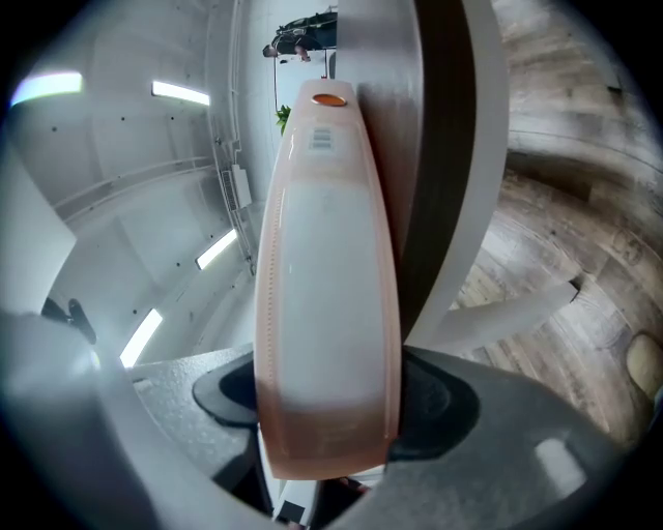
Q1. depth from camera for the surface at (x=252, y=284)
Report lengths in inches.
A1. That's 151.6 inches.

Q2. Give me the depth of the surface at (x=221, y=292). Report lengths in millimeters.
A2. Close to 2946 millimeters.

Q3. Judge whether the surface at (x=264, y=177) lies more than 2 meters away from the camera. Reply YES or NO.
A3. YES

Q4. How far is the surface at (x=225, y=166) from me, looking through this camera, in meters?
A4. About 2.769 meters.

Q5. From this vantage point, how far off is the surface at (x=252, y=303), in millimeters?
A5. The surface at (x=252, y=303) sits about 3324 millimeters away.

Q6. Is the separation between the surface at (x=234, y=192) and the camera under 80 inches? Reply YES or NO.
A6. NO

